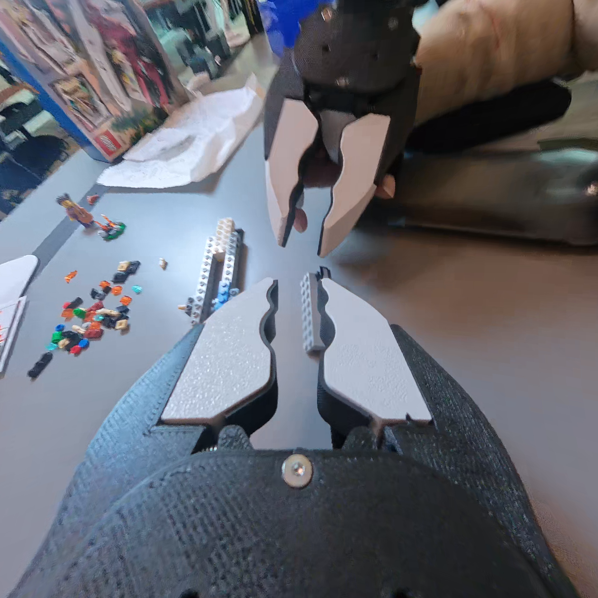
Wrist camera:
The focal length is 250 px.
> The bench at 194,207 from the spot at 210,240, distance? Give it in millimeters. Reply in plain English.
A string stretched from the bench at 194,207 to the spot at 210,240 would measure 97 mm.
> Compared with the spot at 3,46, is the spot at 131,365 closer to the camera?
Yes.
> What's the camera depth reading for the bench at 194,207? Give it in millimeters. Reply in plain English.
The distance between the lens and the bench at 194,207 is 321 mm.
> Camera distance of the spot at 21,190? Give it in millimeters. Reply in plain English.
Along the camera's viewing axis, the spot at 21,190 is 1586 mm out.
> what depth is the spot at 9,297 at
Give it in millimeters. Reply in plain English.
The camera is separated from the spot at 9,297 by 296 mm.
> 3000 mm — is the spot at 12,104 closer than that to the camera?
Yes.
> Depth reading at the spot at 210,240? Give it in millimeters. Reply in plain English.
The camera is separated from the spot at 210,240 by 257 mm.
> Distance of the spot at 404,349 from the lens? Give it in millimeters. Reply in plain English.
The camera sees the spot at 404,349 at a depth of 84 mm.
